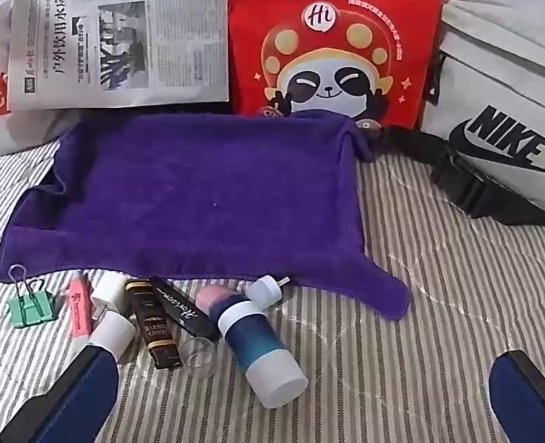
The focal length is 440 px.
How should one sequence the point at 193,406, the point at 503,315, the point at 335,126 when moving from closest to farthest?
the point at 193,406 → the point at 503,315 → the point at 335,126

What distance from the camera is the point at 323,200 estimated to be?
1.436 feet

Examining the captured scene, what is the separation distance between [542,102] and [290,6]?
0.280m

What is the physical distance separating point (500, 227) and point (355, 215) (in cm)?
16.8

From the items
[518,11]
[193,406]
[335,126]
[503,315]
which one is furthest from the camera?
[335,126]

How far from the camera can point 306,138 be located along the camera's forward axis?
49.0 cm

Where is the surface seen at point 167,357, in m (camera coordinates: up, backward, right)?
(-0.100, -0.307, -0.079)

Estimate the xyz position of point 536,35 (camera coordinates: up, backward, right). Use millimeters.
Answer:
(190, -354, 263)

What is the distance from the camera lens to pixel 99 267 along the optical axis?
380mm

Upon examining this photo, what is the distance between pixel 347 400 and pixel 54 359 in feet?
0.771

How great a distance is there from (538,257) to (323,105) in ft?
0.959

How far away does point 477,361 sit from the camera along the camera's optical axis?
30.5 centimetres

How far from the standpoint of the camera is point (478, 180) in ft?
1.328

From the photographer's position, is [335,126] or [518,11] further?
[335,126]

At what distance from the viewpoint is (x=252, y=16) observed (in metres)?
0.437

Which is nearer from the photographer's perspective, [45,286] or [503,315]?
[503,315]

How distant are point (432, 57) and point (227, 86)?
237 mm

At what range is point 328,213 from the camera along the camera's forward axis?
1.390 feet

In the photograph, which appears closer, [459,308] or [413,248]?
[459,308]

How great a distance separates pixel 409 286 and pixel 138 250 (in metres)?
0.233

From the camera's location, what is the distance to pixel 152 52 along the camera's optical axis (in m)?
0.461

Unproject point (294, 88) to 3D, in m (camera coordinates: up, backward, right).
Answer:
(0.151, -0.482, 0.024)

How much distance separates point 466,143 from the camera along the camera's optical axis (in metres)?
0.456
